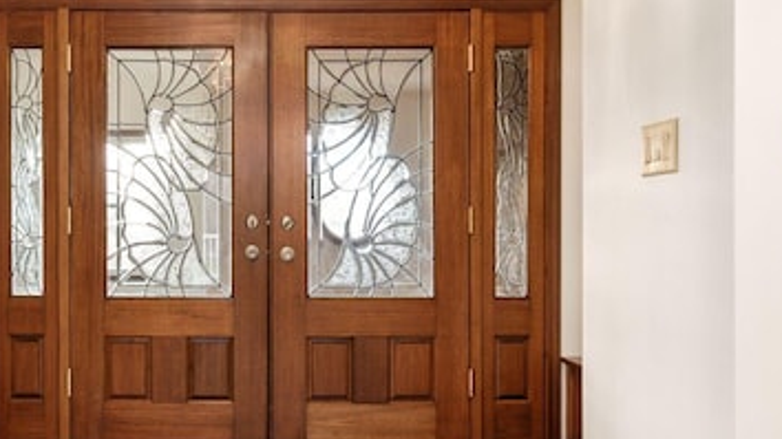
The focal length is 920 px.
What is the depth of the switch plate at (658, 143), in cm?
221.1
